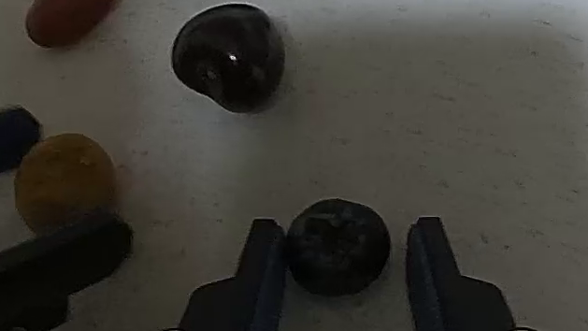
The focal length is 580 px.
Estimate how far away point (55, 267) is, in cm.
10.6
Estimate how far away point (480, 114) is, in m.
0.145
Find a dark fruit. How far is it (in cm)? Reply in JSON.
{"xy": [230, 50], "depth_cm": 13.7}
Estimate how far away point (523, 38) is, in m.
0.157
